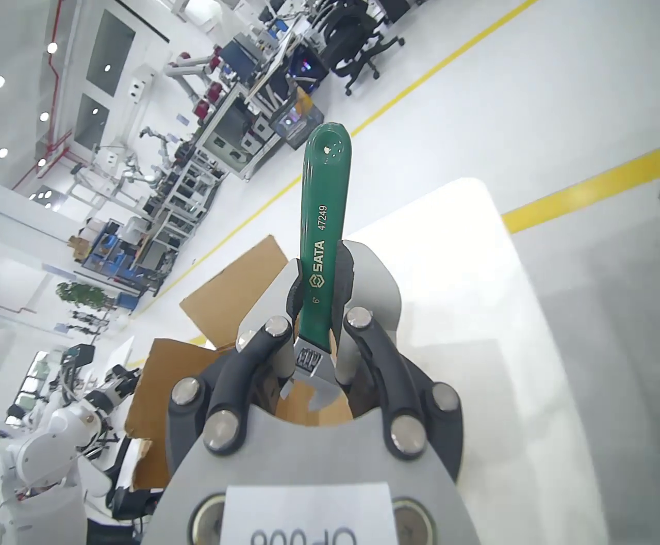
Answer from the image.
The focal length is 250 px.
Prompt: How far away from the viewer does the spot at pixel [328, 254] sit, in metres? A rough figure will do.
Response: 0.13

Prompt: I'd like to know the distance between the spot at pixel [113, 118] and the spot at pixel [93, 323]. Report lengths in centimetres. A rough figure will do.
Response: 502

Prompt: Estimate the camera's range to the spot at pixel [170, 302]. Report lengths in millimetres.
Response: 3897

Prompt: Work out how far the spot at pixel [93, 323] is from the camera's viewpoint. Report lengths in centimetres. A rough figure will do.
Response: 568

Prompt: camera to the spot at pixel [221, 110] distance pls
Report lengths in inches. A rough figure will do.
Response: 124

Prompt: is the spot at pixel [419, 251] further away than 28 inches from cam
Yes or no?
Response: No

